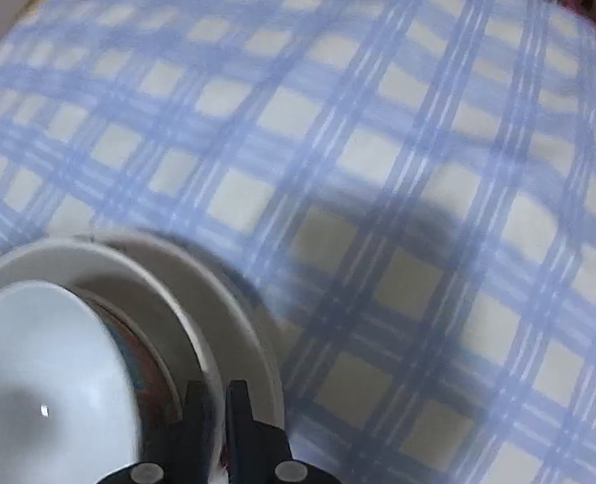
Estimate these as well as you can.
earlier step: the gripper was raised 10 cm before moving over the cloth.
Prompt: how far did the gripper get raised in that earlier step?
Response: it was raised 10 cm.

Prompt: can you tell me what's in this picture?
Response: a stack of white dishes sits at the lower left on a blue and cream checked cloth, with the black tips of a gripper at the bottom edge.

Prompt: What's the camera's distance to the surface at 294,81?
Response: 9.4 inches.

Prompt: Give the depth of the bowl at pixel 40,398 relative to the camera.
Response: 4.7 inches.

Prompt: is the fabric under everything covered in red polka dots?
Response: no, it's a blue and cream check

Prompt: Which has the lower depth value, the surface at 388,136 or the surface at 516,330?
Response: The surface at 516,330.

Prompt: Are the camera and the surface at 331,172 more than 5 inches apart?
Response: Yes.

